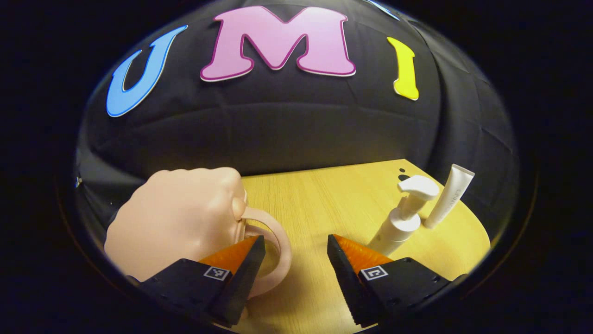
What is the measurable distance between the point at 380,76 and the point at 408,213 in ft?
1.479

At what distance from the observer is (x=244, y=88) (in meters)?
0.271

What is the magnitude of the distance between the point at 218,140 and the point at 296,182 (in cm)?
24.8

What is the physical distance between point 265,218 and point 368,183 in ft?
1.149

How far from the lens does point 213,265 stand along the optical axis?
0.072m

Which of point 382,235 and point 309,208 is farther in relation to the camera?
point 309,208

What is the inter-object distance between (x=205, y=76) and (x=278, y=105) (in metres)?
0.199

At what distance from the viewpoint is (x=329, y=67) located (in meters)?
0.275

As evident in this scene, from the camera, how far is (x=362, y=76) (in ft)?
1.021

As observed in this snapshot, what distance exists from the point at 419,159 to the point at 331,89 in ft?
2.020

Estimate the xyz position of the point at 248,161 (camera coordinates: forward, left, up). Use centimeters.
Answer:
(38.9, 13.0, 2.7)

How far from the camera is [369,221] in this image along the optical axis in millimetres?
291

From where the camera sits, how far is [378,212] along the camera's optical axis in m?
0.312

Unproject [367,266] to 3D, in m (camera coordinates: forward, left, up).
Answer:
(0.073, -0.049, -0.075)

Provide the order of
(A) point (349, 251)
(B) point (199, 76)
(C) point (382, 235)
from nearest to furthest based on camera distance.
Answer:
(A) point (349, 251) → (C) point (382, 235) → (B) point (199, 76)

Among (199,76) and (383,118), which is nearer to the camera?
(199,76)

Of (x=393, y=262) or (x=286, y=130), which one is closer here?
(x=393, y=262)

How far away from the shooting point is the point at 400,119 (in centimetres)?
41.8

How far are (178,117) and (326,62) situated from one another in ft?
1.298

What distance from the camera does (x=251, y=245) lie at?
0.379ft

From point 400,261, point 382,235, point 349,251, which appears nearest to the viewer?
point 400,261

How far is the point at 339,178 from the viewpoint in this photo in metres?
0.433

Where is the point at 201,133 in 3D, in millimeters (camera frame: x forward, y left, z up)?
(308, 238, 104)
